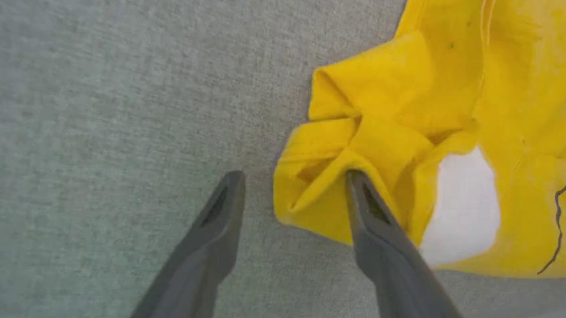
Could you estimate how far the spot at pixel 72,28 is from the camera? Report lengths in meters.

0.087 m

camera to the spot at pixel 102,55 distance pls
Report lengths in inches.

3.6 in

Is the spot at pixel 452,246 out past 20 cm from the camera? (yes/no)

no

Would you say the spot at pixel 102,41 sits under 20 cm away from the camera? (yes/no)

yes

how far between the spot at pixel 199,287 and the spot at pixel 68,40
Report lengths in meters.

0.072 m

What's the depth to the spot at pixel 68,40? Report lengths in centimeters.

8.7 cm

